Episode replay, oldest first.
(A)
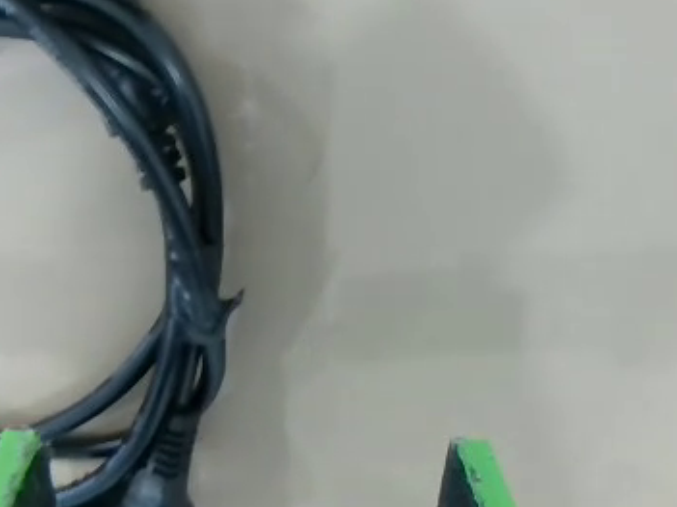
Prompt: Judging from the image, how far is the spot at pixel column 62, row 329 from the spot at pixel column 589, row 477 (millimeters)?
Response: 174 mm

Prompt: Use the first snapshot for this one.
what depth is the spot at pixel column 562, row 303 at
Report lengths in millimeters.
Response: 199 mm

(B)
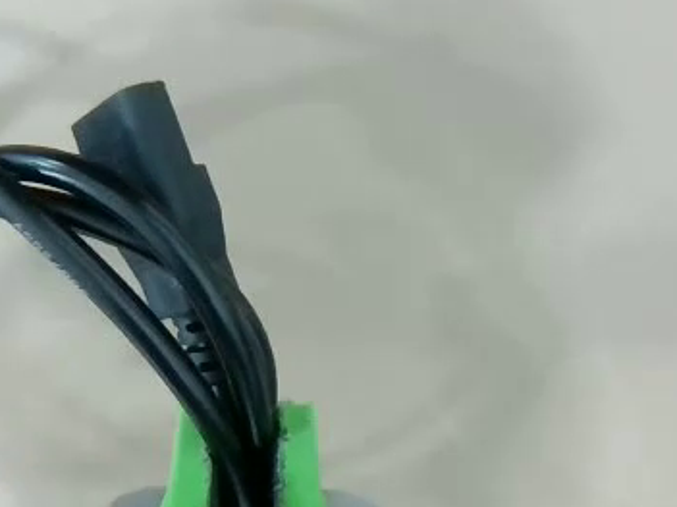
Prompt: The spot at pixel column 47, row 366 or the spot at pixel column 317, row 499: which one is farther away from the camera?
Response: the spot at pixel column 47, row 366

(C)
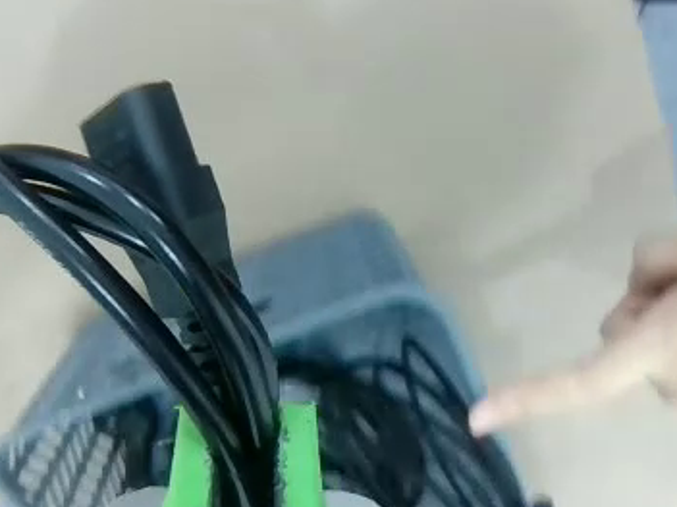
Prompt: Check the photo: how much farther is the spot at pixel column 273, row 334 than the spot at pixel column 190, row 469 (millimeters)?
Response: 147 mm

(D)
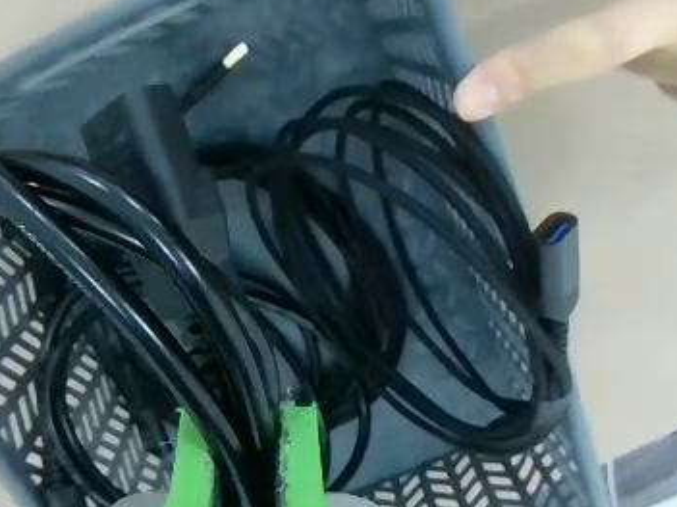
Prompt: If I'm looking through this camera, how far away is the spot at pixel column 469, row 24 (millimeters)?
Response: 330 mm

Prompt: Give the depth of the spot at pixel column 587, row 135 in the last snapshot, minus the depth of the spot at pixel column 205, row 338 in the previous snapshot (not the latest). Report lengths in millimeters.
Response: 221 mm

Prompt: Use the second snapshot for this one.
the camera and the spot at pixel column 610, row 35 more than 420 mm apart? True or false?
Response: false

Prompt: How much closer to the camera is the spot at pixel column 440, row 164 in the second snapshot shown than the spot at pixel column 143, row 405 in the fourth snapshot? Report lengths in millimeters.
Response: 173 mm

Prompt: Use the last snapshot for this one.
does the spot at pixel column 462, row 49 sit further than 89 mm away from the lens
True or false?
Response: true

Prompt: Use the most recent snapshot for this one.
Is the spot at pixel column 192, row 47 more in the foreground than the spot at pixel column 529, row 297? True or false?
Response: false

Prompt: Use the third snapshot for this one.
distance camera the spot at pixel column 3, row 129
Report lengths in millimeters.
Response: 349 mm

